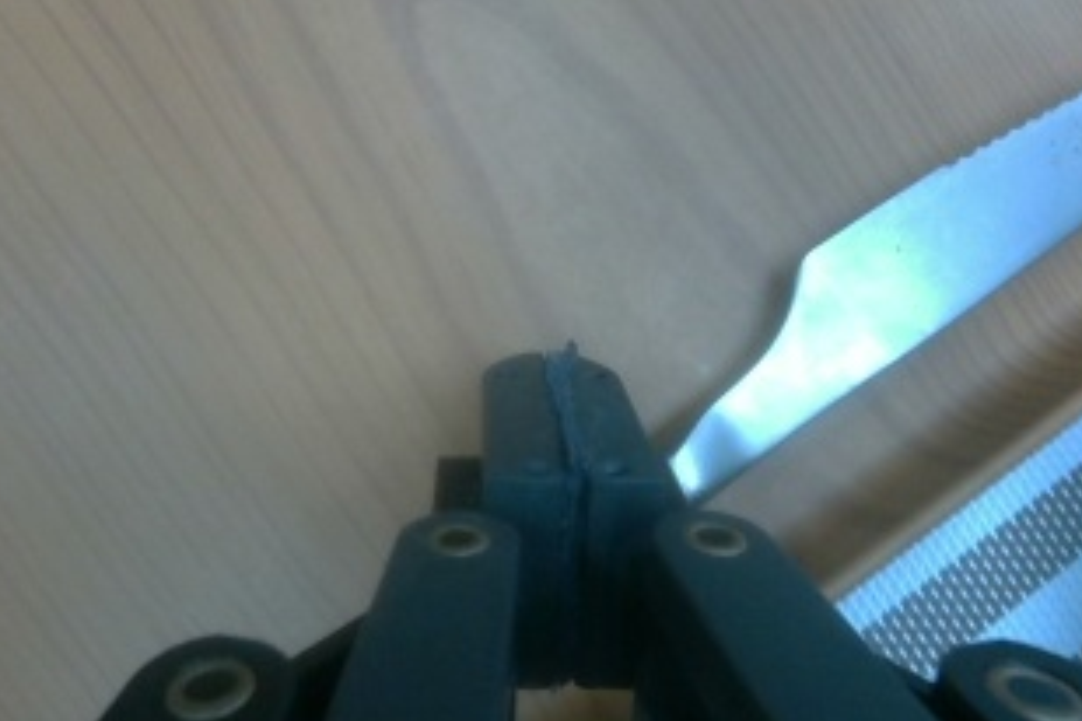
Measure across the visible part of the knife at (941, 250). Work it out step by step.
Physical size ≈ 2.0 cm
Edges: (901, 192), (975, 298)
Size in the image = sqrt((975 - 901)^2 + (298 - 192)^2) = 129 px
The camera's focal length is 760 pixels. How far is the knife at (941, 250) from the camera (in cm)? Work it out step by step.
Depth = focal length * physical size / size in the image = 760 * 2.0 / 129 = 11.8 cm
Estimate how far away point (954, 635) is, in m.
0.117
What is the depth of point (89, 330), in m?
0.115
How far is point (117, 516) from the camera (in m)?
0.113
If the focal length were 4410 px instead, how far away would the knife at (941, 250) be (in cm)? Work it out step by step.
Depth = focal length * physical size / size in the image = 4410 * 2.0 / 129 = 68.4 cm
